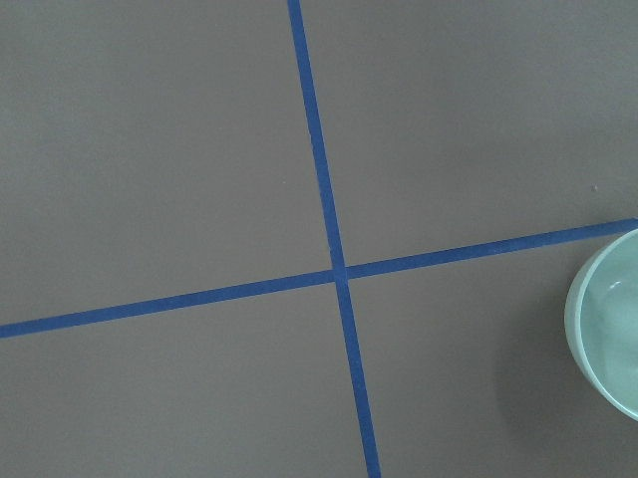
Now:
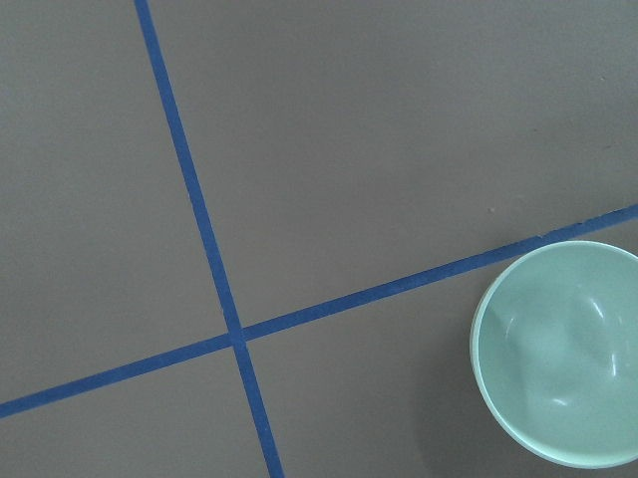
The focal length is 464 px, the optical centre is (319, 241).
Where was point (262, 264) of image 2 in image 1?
[371, 210]
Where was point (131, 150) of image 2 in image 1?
[260, 88]
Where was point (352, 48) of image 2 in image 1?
[481, 16]
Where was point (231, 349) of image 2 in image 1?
[333, 284]
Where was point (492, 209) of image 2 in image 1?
[596, 187]
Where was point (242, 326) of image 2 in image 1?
[346, 264]
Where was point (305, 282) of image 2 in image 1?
[409, 232]
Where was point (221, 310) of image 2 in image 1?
[328, 247]
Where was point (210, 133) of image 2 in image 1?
[337, 81]
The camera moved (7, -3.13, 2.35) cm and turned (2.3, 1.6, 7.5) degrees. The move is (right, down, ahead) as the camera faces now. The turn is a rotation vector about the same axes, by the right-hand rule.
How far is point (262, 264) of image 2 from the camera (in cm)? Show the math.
Same point in image 1: (371, 210)
Lens distortion: small
Without the rotation = (371, 210) rotated by (-2.3, -1.6, -7.5) degrees = (355, 223)
Parallax in x = 355 - 262 = 93 px
Pixels from centre = 355 - 319 = 36 px
Depth = (focal length * move right - pixels from centre * move ahead) / parallax = (464 * 7 - 36 * 2.35) / 93 = (3248 - 84.6) / 93 = 3163.4 / 93 = 34.0 cm
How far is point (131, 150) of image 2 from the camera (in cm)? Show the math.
Same point in image 1: (260, 88)
Lens distortion: small
Without the rotation = (260, 88) rotated by (-2.3, -1.6, -7.5) degrees = (229, 117)
Parallax in x = 229 - 131 = 98 px
Pixels from centre = 229 - 319 = -90 px
Depth = (focal length * move right - pixels from centre * move ahead) / parallax = (464 * 7 - (-90) * 2.35) / 98 = (3248 - (-211.5)) / 98 = 3459.5 / 98 = 35.3 cm
